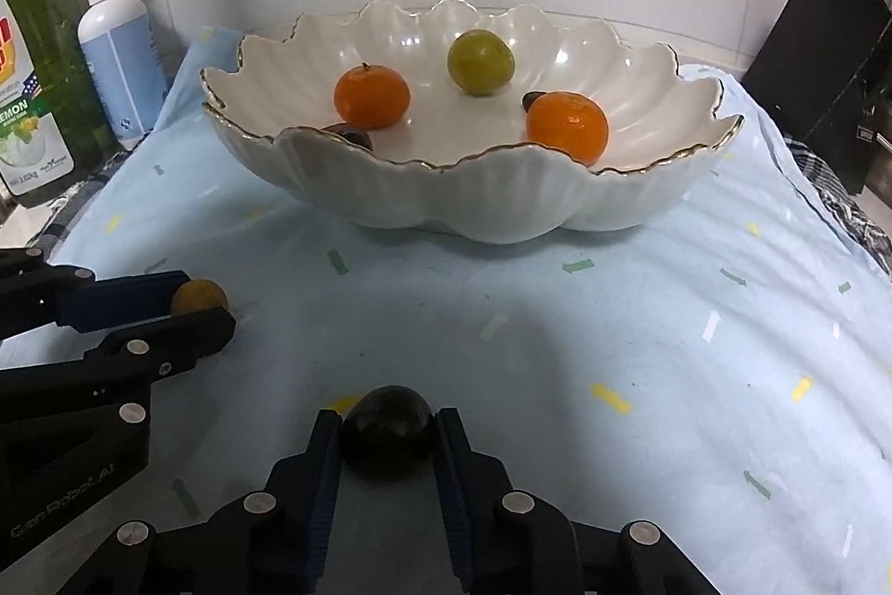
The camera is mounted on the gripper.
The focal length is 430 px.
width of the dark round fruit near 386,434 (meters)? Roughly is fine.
About 0.03 meters.
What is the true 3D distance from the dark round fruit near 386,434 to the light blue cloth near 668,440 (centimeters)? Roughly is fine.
About 9 centimeters.
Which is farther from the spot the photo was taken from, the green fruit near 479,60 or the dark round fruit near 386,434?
The green fruit.
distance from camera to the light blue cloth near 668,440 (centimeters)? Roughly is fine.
About 12 centimeters.
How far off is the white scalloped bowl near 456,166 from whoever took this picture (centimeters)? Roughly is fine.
About 11 centimeters.
